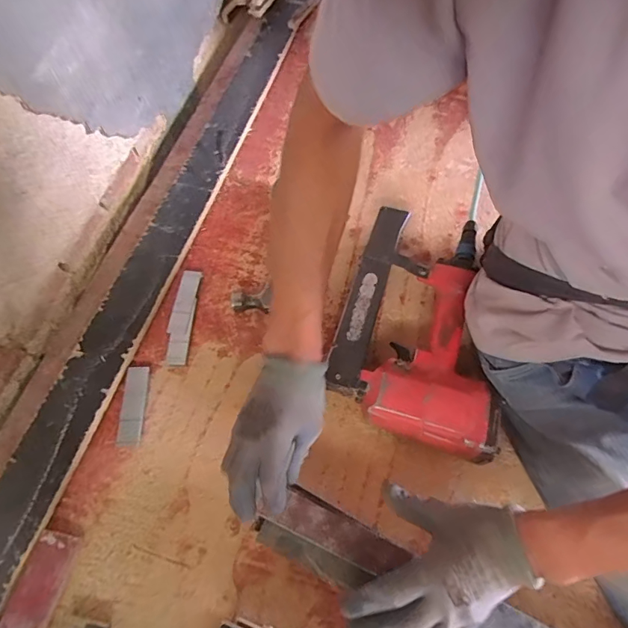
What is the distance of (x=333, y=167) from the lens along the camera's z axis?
40.7 cm

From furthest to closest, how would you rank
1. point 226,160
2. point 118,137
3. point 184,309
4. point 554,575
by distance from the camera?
point 226,160
point 118,137
point 184,309
point 554,575

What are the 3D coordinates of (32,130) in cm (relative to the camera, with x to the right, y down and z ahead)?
(-33.8, -22.0, 50.0)

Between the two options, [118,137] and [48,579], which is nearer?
[48,579]

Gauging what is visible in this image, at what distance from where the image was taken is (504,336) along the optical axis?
0.450 meters

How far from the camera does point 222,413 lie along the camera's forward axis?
54.0 cm

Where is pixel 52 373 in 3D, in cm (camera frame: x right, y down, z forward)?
(-35.3, 8.0, 56.4)

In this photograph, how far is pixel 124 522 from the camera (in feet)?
1.581

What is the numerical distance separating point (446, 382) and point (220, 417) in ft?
0.944

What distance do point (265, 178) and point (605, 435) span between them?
0.613 meters

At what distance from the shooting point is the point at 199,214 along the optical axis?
0.671 meters

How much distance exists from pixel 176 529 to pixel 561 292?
48.4 centimetres

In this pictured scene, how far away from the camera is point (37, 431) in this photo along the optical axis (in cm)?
50.5

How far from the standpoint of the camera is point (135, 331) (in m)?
0.574

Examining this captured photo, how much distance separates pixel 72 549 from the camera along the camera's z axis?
46.5cm

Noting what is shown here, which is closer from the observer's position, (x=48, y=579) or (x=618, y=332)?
(x=618, y=332)

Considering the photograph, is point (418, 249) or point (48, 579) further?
point (418, 249)

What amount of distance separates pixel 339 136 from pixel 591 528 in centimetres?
40.1

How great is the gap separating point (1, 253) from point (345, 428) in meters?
0.471

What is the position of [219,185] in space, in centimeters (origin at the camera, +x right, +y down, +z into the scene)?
(-16.1, -21.8, 70.9)

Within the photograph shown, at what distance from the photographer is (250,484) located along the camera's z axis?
0.396 meters

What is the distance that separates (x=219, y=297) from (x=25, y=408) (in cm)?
28.4

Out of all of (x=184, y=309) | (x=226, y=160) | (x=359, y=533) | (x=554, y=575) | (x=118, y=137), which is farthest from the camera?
(x=226, y=160)
